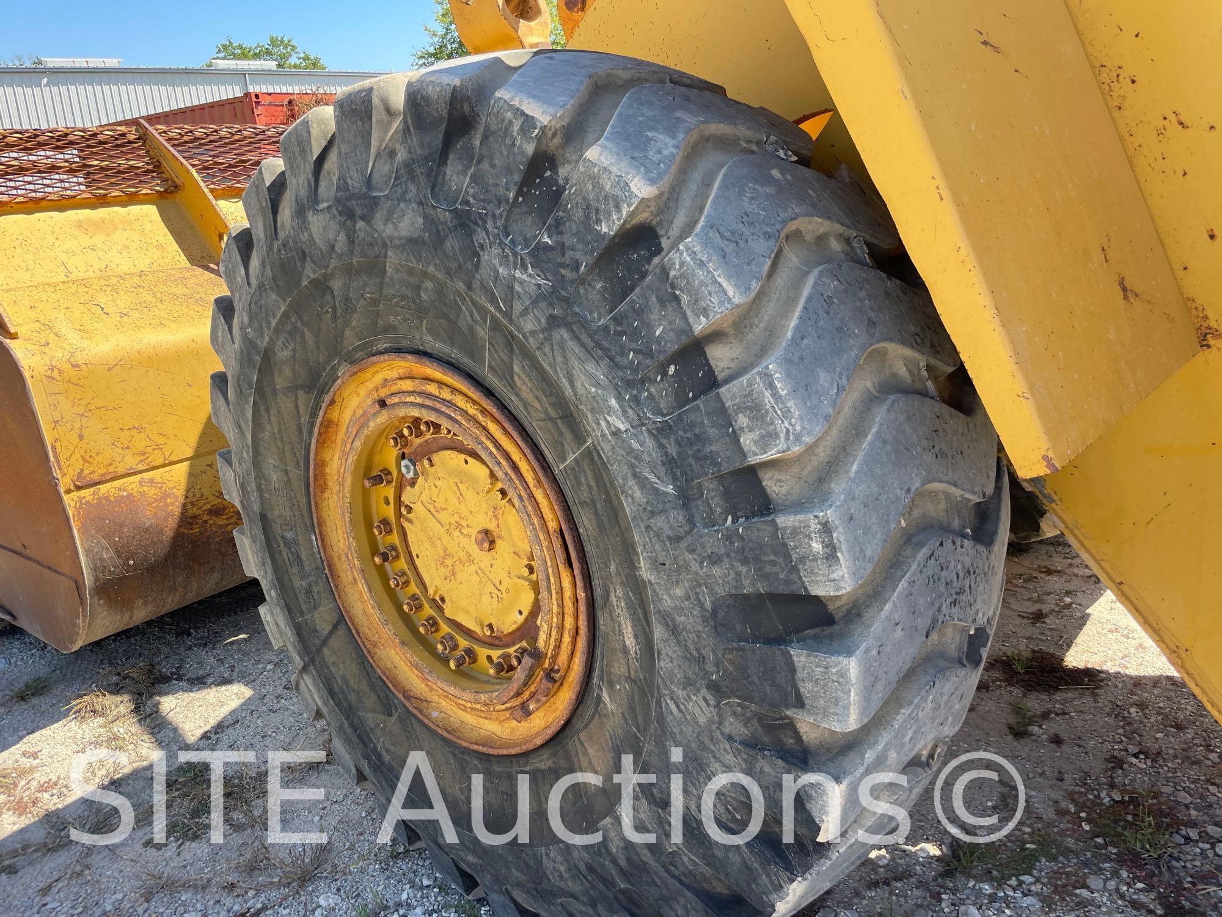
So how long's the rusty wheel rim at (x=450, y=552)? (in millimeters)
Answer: 760mm
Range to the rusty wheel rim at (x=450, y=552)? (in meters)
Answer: 2.200m
